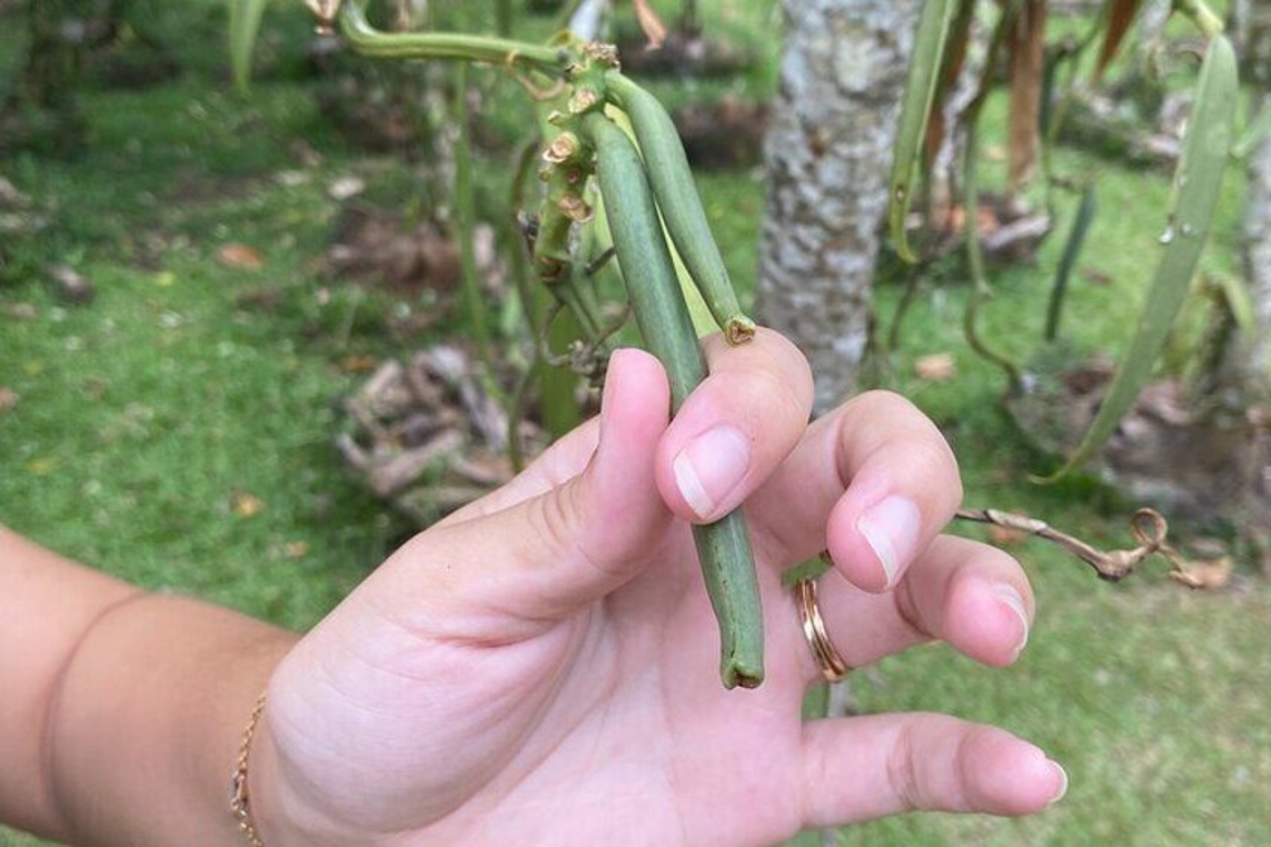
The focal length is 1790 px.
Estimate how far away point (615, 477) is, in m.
0.35
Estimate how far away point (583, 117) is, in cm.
37.0
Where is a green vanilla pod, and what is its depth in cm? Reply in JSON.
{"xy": [682, 378], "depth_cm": 34.6}
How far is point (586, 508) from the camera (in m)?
0.36
